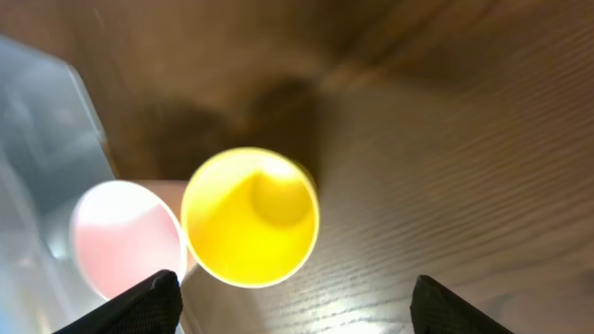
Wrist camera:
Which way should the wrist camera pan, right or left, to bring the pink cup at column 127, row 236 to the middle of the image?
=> left
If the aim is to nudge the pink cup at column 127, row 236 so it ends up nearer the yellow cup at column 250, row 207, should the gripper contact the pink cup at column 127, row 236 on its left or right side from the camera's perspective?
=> left
